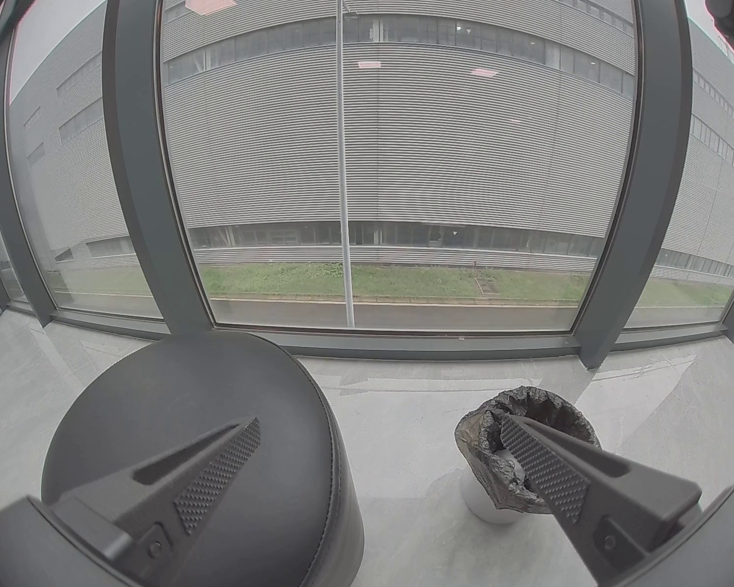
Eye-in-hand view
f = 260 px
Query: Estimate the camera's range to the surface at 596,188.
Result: roughly 22.4 in
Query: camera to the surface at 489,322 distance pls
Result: roughly 33.3 in
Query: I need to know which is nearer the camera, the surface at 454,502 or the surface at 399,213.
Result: the surface at 454,502
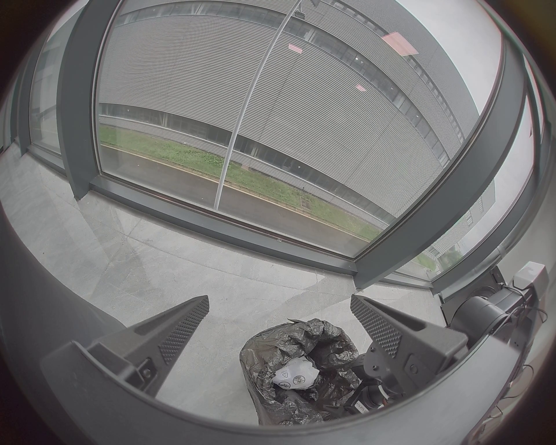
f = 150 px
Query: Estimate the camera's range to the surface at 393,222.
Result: roughly 24.2 in
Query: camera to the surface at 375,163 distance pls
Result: roughly 17.3 in
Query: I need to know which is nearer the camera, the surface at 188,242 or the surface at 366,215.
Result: the surface at 188,242
